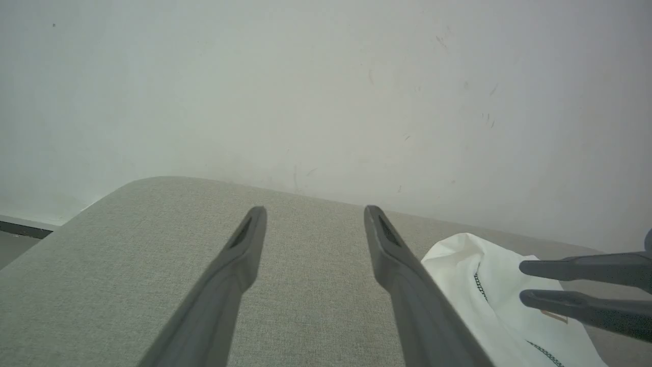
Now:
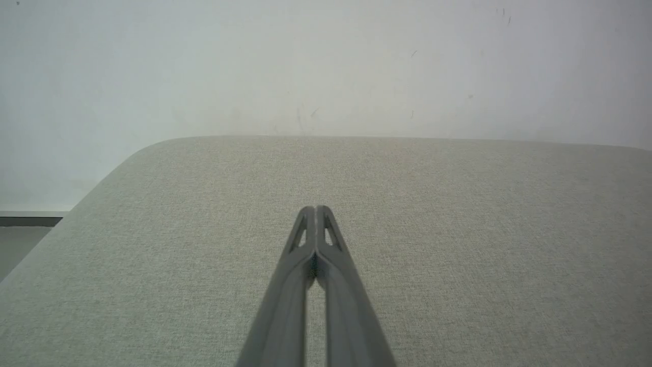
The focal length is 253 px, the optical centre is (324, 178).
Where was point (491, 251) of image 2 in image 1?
hidden
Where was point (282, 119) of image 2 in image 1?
[278, 172]
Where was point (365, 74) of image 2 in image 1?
[362, 147]
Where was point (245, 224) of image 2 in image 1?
hidden
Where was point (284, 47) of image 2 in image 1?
[293, 111]
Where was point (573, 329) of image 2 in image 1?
out of view
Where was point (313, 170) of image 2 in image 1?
[300, 237]
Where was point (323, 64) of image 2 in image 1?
[325, 132]
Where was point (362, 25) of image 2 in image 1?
[366, 106]
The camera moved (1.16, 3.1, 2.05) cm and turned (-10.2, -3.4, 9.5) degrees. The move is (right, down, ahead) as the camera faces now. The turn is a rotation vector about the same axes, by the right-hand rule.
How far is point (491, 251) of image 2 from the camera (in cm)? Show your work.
Match in image 1: hidden, so can't triangulate
Depth ≈ 22.6 cm
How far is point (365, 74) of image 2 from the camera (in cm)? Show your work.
Match in image 1: (362, 147)
Lens distortion: small
Corrected for the turn = (362, 147) rotated by (10.2, 3.4, -9.5) degrees = (370, 92)
Parallax in y = 92 - 74 = 18 px
Pixels from centre = 92 - 178 = -86 px
Depth = (focal length · move down - pixels from centre · move ahead) / parallax = (253 · 3.1 - (-86) · 2.05) / 18 = (784.3 - (-176.3)) / 18 = 960.6 / 18 = 53.4 cm
